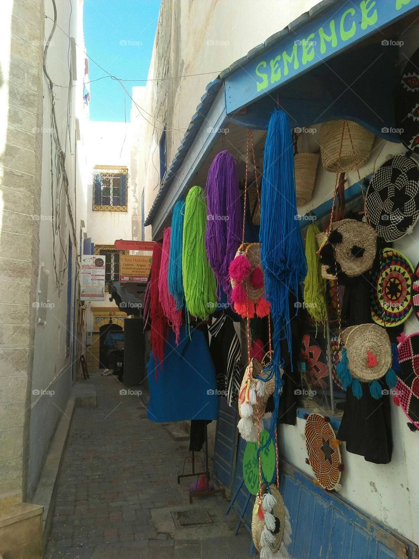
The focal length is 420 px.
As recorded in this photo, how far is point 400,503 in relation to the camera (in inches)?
88.4

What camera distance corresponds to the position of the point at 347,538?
258 centimetres

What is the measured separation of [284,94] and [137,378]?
12.9 metres

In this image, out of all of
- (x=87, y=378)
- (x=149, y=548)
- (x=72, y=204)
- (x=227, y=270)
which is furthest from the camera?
(x=87, y=378)

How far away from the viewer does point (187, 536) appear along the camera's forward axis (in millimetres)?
3932

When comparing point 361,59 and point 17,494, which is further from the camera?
point 17,494

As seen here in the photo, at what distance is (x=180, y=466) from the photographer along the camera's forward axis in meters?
5.94

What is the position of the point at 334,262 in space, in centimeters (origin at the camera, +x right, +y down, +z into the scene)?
(74, -10, 249)

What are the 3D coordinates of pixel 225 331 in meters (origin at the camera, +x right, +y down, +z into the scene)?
(0.17, 0.56, 4.49)

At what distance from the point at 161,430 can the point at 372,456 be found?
637 cm

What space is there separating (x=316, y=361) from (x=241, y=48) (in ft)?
11.7

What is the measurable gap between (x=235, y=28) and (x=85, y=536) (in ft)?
18.4

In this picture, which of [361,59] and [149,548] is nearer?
[361,59]

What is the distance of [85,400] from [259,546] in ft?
28.7

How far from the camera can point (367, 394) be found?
234cm

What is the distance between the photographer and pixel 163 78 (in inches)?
358

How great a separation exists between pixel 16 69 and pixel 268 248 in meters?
2.87

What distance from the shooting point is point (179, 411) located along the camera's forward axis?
14.9 feet

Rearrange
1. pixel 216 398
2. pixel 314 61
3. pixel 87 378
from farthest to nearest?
1. pixel 87 378
2. pixel 216 398
3. pixel 314 61

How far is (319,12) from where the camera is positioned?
178 centimetres

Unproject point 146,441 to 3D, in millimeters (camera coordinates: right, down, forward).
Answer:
(-1105, 2834, 7332)

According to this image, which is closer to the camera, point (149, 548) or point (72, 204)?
point (149, 548)

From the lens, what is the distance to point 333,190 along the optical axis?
301 centimetres
